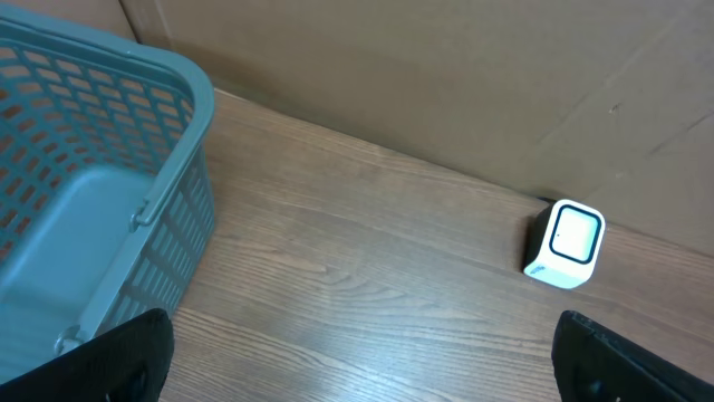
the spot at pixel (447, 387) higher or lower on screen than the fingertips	Lower.
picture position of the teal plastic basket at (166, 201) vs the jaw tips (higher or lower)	Higher.
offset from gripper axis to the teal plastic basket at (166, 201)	Left 16 cm / down 6 cm.
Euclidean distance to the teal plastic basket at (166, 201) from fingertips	27 cm.
